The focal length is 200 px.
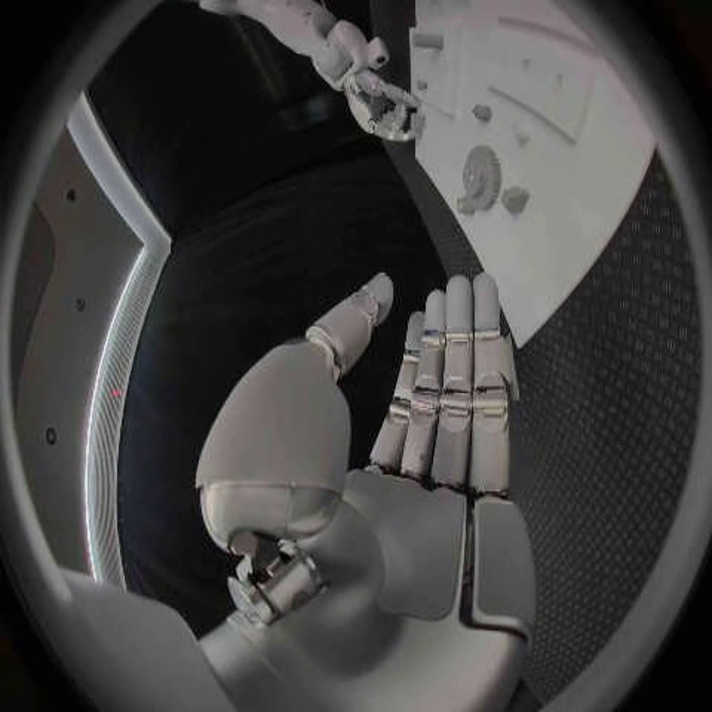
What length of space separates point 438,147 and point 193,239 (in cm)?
180.5

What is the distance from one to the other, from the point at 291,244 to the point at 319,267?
0.848ft

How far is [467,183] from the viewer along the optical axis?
19.3cm

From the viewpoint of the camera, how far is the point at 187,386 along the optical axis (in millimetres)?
713

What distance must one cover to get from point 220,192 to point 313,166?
788 mm

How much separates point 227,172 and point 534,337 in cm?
187.7

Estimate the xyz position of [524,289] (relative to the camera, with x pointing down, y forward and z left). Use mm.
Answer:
(-55, 172, -177)

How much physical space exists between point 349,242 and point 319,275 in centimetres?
23.4

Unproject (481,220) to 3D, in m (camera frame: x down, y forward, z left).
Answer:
(-0.140, 0.216, -0.159)

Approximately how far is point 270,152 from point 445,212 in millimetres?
1527

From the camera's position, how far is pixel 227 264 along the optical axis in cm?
101.3

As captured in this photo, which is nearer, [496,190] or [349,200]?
[496,190]

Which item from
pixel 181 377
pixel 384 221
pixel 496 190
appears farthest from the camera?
pixel 384 221

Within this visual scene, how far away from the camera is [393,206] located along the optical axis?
3.416 feet

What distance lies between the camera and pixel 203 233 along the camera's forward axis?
1207mm

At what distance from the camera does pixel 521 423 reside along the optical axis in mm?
208

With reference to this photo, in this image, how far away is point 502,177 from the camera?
0.154m

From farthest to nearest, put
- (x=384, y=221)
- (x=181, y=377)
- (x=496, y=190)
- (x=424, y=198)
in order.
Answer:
(x=384, y=221)
(x=181, y=377)
(x=424, y=198)
(x=496, y=190)

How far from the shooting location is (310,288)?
88.4cm

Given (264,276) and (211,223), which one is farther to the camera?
(211,223)

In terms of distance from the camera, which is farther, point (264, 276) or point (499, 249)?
point (264, 276)

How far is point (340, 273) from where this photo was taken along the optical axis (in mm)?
910

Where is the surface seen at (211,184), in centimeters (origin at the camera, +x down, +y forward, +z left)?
(-105.4, 110.8, 116.0)
